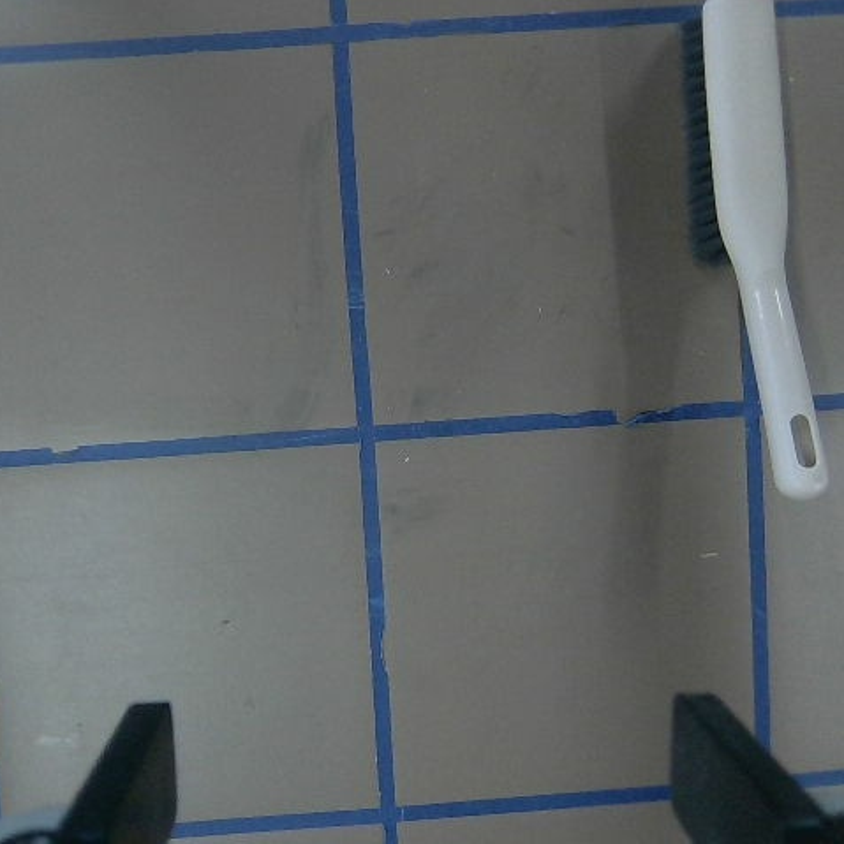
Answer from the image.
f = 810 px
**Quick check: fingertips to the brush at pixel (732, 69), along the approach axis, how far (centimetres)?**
29.7 centimeters

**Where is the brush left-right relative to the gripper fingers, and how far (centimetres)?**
Right by 18.8 centimeters

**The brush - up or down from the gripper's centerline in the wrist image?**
Up

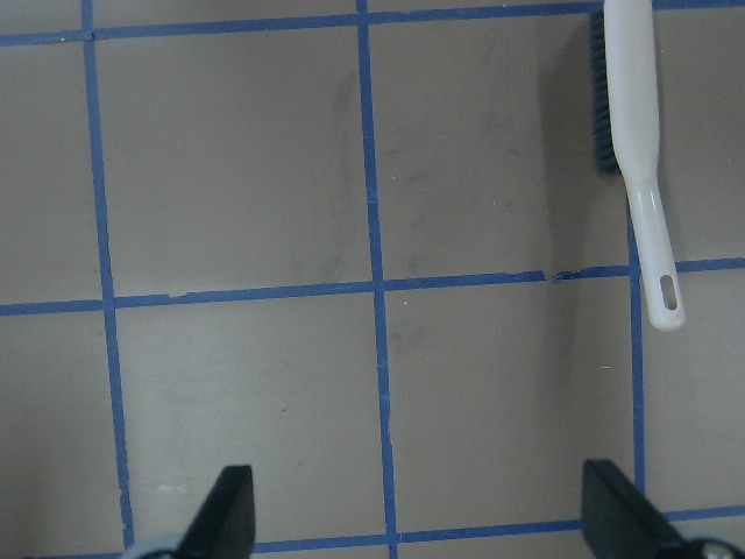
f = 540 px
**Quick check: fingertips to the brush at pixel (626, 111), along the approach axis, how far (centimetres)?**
29.3 centimeters

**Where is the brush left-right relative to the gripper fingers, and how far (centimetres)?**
Right by 19.2 centimeters

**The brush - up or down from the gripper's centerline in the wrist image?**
Up

